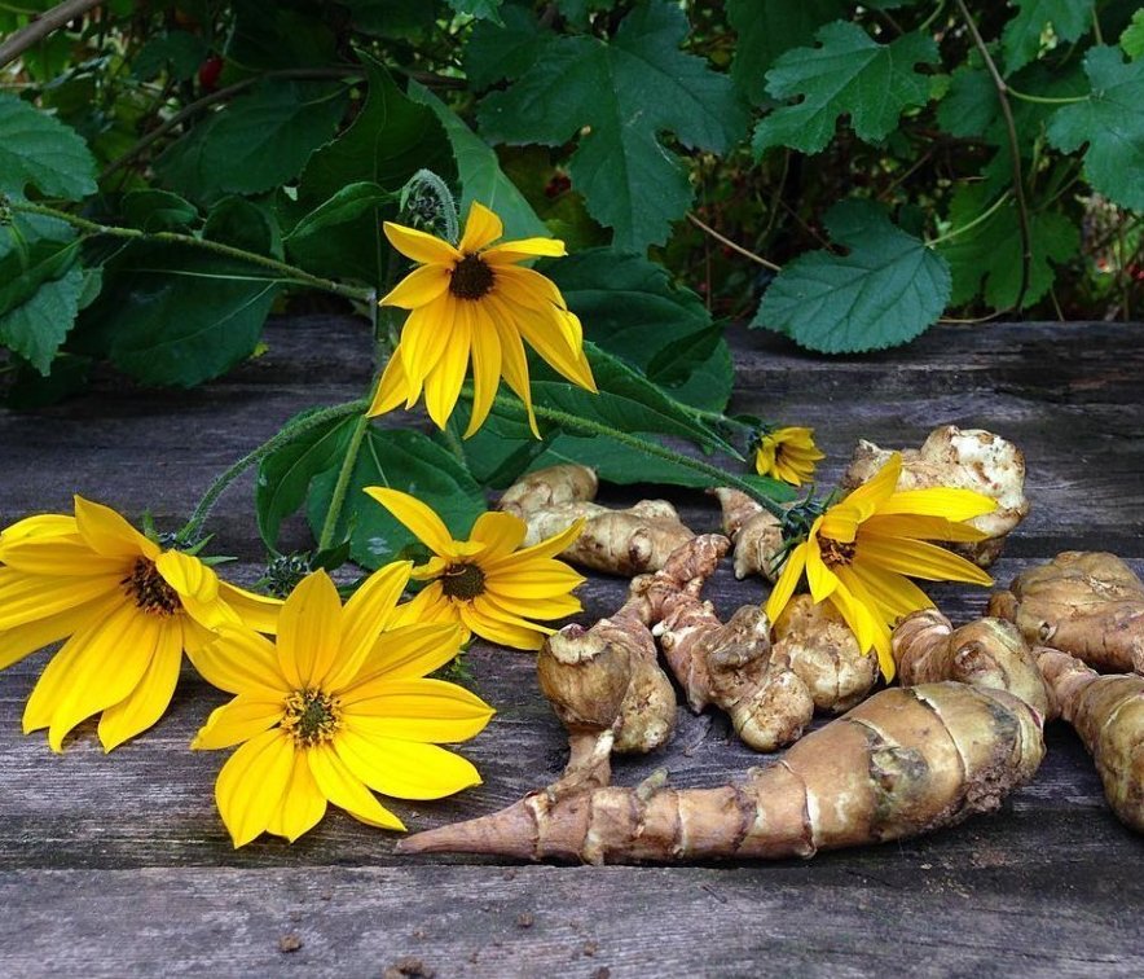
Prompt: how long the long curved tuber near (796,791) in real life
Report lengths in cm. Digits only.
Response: 15.1

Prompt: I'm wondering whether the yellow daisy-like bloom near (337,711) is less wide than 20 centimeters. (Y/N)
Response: Y

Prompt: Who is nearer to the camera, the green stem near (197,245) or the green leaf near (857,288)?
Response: green stem

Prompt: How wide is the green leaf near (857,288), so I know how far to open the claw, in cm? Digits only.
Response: 8.0

